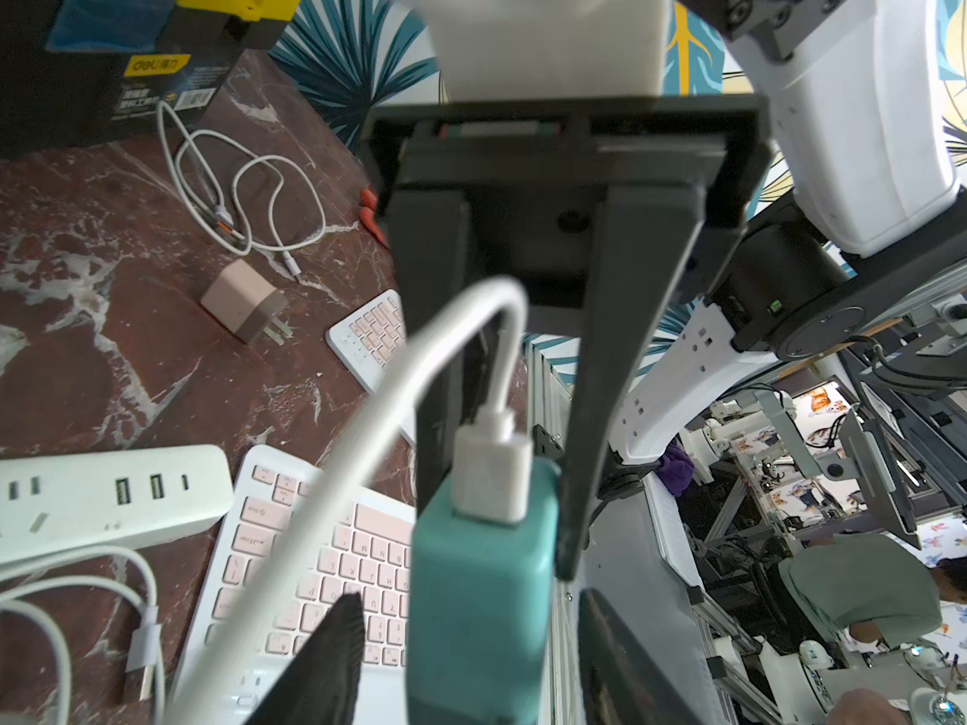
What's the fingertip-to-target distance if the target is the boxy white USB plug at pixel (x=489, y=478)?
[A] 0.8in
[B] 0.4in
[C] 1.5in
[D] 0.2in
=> [C] 1.5in
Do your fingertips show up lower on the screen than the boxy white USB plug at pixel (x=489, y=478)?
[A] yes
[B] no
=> [A] yes
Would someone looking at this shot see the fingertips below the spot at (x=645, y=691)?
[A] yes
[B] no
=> [B] no
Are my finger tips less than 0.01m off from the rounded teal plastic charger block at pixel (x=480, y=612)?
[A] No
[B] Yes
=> [A] No
